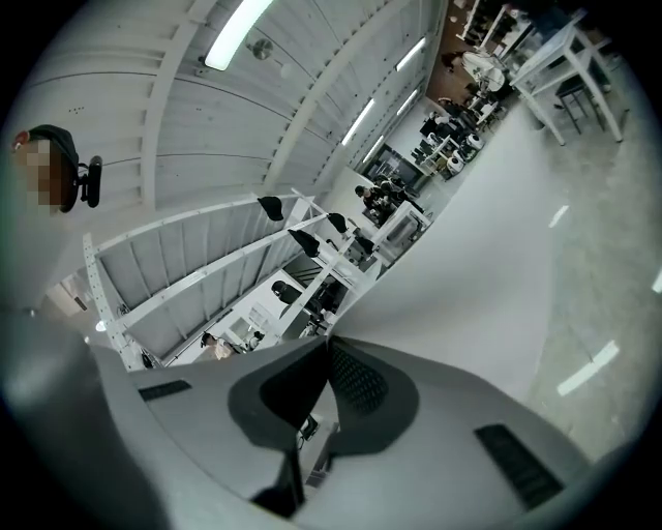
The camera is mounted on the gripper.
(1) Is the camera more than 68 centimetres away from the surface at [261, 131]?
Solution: yes
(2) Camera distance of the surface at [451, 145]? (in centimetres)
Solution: Depth: 278.3 centimetres.
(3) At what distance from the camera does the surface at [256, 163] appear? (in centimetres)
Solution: Close to 173.9 centimetres.
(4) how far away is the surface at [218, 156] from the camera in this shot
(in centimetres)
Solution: 124.7 centimetres from the camera.
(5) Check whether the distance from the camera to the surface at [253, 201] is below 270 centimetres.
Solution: yes
